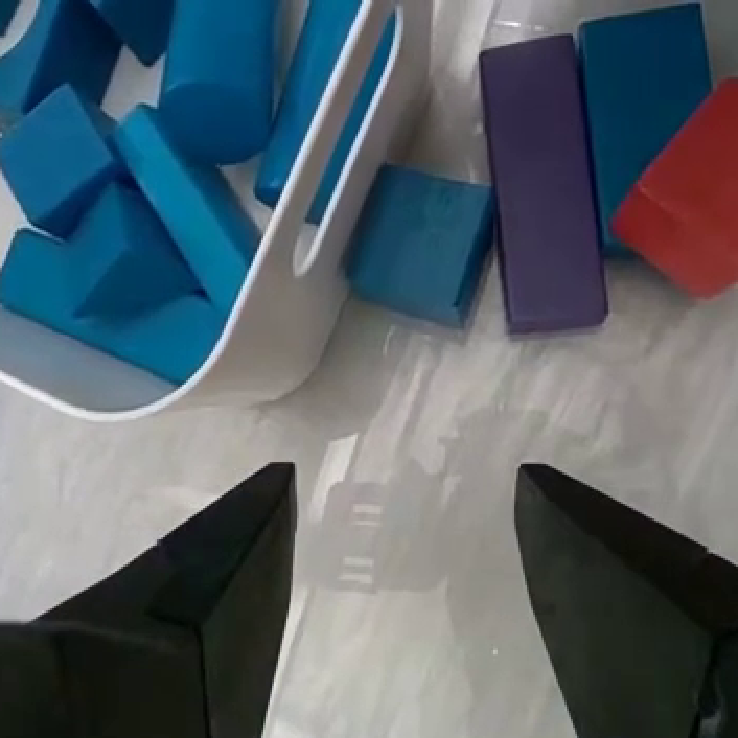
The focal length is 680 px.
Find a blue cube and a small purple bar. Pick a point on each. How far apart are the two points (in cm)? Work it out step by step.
Blue cube: pixel (57, 157), depth: about 18.5 cm
Small purple bar: pixel (555, 283), depth: about 17.0 cm
Offset across the image: about 13.6 cm
Depth offset = 18.5 - 17.0 = 1.5 cm
Total distance = sqrt(offset across the image^2 + depth offset^2) = sqrt(13.6^2 + 1.5^2) = 13.7 cm
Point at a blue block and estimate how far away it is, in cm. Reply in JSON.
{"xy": [642, 49], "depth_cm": 17.1}
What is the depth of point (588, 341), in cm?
18.2
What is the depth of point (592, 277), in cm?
16.8
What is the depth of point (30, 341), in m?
0.17
